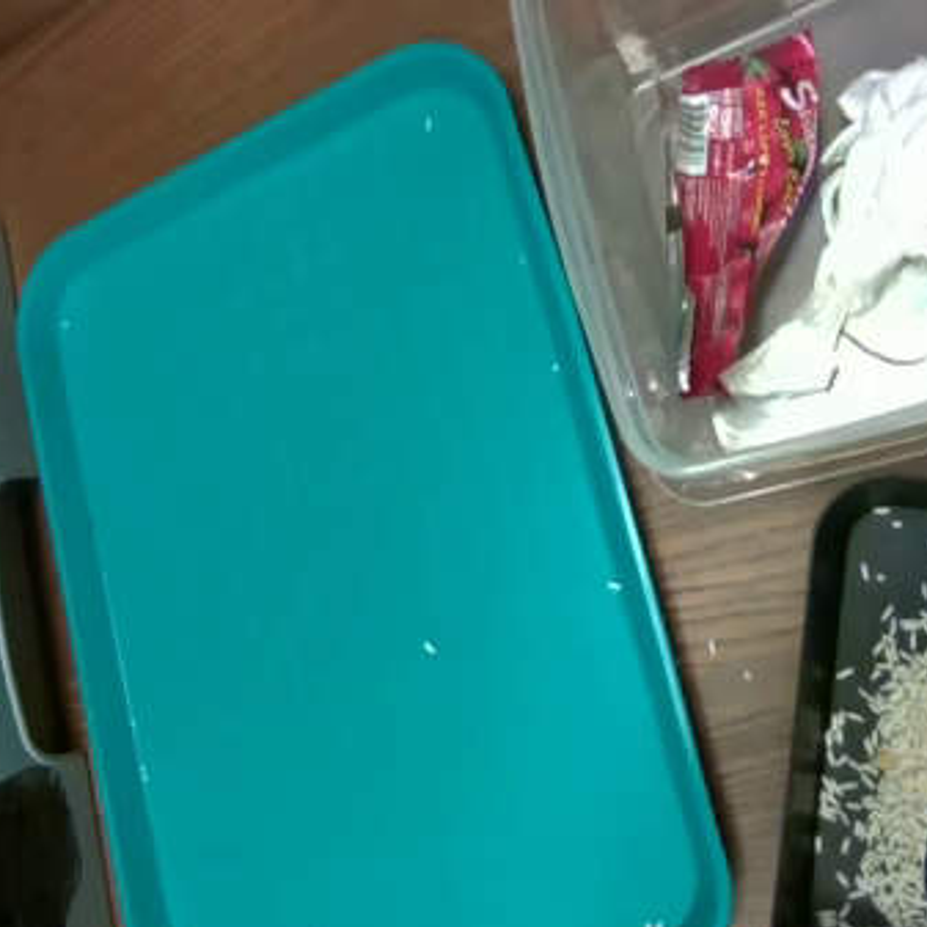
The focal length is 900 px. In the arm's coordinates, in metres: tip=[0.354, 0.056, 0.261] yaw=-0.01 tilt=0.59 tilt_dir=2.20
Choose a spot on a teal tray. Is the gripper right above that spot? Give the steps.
Teal tray: pixel (411, 815)
Where the gripper would land: (759, 606)
Gap right in the picture ≈ -0.150 m
Gap up in the picture ≈ -0.099 m
Picture right, in the arm's axes = (cos(yaw), sin(yaw)) = (cos(-0.01), sin(-0.01)) = (1.000, -0.010)
Picture up, in the arm's axes = (-sin(yaw), cos(yaw)) = (0.010, 1.000)
Move = gap right × picture right + gap up × picture up = -0.150 × (1.000, -0.010) + (-0.099) × (0.010, 1.000) = (-0.151, -0.098) m
New position = tip + move = (0.354, 0.056) + (-0.151, -0.098) = (0.203, -0.042) m
Distance to move = √((-0.151)² + (-0.098)²) = 0.180 m
Lined up (within 0.02 m)? 0.180 ≥ 0.02, so no
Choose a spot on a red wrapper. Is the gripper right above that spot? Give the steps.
Red wrapper: pixel (746, 100)
Where the gripper would land: (759, 606)
Gap right in the picture ≈ -0.001 m
Gap up in the picture ≈ 0.190 m
Picture right, in the arm's axes = (cos(yaw), sin(yaw)) = (cos(-0.01), sin(-0.01)) = (1.000, -0.010)
Picture up, in the arm's axes = (-sin(yaw), cos(yaw)) = (0.010, 1.000)
Move = gap right × picture right + gap up × picture up = -0.001 × (1.000, -0.010) + 0.190 × (0.010, 1.000) = (0.001, 0.190) m
New position = tip + move = (0.354, 0.056) + (0.001, 0.190) = (0.355, 0.246) m
Distance to move = √(0.001² + 0.190²) = 0.190 m
Lined up (within 0.02 m)? 0.190 ≥ 0.02, so no
